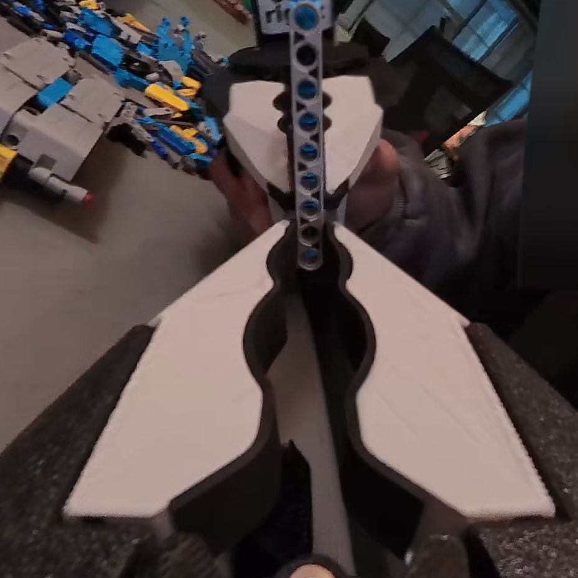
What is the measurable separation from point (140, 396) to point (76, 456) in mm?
12

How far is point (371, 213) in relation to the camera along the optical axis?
1.043 ft

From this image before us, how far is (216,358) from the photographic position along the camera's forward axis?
0.088 metres

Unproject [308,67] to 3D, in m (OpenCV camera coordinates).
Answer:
(0.005, -0.052, 0.115)

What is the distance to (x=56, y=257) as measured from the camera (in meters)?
0.230

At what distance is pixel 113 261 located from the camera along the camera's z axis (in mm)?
253

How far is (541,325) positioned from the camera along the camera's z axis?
34.9 cm

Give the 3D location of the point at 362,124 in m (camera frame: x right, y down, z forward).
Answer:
(0.029, -0.064, 0.189)

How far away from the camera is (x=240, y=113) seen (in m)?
0.200

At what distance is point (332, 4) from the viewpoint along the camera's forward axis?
0.262 metres

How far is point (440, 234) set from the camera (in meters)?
0.384

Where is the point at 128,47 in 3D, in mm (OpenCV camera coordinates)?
(-147, -226, 468)

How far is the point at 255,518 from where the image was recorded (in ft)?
0.255
